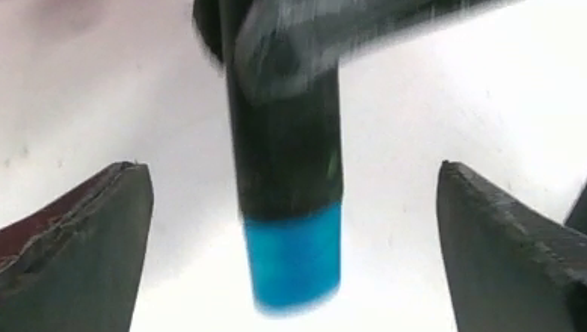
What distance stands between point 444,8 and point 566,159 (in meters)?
0.32

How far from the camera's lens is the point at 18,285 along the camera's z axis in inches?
3.23

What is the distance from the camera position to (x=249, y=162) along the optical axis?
153mm

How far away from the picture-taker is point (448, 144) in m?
0.39

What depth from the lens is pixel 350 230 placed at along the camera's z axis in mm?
344

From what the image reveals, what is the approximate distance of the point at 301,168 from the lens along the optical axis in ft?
0.49

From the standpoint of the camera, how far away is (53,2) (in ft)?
1.06

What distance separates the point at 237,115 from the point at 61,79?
0.20m

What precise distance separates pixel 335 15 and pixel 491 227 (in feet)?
0.17

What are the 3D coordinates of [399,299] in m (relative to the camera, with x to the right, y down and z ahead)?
(0.054, 0.067, 0.342)

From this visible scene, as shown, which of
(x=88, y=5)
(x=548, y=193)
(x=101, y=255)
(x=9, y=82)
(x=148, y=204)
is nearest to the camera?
(x=101, y=255)

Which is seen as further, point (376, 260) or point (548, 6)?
point (548, 6)

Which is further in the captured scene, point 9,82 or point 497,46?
point 497,46

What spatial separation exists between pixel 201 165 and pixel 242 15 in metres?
0.20

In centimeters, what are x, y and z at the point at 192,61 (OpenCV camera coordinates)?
(-5.3, -5.5, 34.3)

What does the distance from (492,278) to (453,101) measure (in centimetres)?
30.6

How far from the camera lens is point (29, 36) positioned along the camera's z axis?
0.31m

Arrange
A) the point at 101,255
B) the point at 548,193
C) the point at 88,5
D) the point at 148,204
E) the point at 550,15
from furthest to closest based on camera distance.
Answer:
the point at 550,15 > the point at 548,193 > the point at 88,5 > the point at 148,204 > the point at 101,255

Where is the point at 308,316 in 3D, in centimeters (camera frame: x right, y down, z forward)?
(0.7, 7.1, 32.1)

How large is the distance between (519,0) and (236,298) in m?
0.30

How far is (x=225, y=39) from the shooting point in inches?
5.49

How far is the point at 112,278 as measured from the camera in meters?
0.12

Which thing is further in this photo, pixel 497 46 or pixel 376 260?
pixel 497 46
